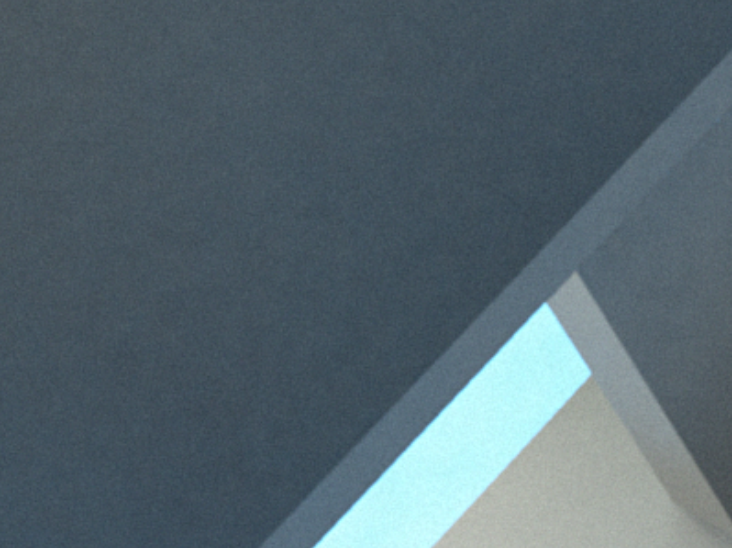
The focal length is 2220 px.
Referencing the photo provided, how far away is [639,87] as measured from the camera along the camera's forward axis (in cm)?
45.0

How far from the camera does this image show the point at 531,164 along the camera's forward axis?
0.439 m

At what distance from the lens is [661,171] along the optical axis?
46.1cm

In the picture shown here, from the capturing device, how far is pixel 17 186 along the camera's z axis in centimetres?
37.4

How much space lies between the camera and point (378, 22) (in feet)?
1.335

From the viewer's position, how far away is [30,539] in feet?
1.302

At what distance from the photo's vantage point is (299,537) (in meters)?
0.434

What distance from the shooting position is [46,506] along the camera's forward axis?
15.62 inches
